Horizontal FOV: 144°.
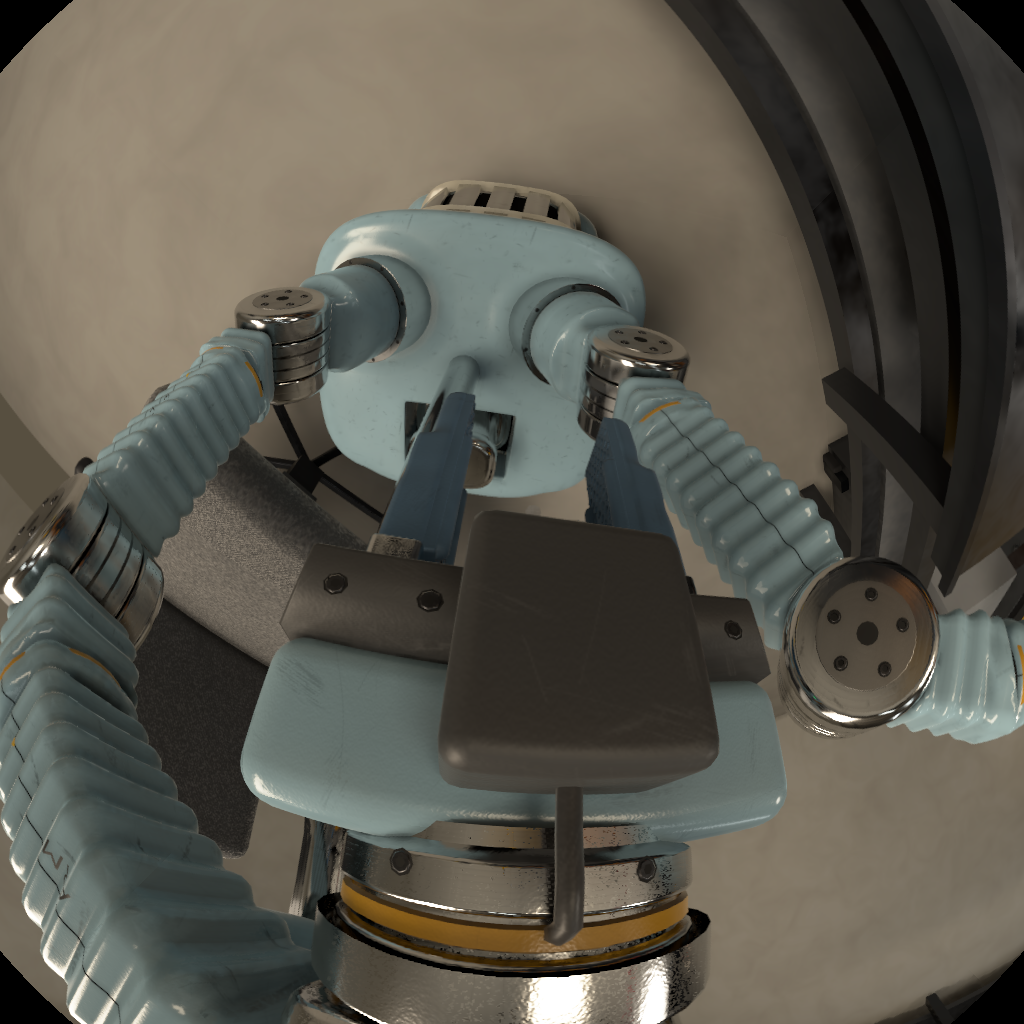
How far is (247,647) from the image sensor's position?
1.07m

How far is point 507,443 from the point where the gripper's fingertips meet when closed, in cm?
68.6

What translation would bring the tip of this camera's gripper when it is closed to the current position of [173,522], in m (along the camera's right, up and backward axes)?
(-0.239, -0.037, -0.055)

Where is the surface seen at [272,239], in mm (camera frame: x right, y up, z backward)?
(-670, 762, -818)

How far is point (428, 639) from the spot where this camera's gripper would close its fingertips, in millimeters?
107

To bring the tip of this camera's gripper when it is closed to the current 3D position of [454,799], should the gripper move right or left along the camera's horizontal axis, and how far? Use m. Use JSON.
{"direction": "left", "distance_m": 0.016}

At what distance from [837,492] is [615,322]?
146.3 centimetres

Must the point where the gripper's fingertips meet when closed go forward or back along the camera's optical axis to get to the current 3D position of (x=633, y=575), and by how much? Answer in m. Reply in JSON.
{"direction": "back", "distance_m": 0.104}

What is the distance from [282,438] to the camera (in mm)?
1289

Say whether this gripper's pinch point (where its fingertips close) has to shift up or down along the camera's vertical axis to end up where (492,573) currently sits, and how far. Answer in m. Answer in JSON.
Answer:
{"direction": "down", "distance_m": 0.037}

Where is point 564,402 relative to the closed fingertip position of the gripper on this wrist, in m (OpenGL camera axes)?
(0.075, 0.144, -0.470)

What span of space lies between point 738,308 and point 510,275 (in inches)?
31.73

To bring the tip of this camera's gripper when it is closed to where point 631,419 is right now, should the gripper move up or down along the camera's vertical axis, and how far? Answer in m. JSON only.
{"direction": "up", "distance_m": 0.050}

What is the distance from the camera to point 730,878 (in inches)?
97.45

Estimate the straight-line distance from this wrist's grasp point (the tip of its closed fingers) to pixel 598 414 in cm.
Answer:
27.6

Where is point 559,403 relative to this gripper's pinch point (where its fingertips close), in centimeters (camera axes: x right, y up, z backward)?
(6.7, 14.2, -47.2)

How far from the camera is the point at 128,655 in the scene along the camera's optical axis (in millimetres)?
129

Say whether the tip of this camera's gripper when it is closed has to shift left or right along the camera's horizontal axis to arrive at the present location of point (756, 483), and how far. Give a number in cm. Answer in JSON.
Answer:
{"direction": "right", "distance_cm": 15.7}

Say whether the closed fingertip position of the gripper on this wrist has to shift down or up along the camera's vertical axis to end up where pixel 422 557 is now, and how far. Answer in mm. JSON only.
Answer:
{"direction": "down", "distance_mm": 40}

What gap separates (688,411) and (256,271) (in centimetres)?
122.8
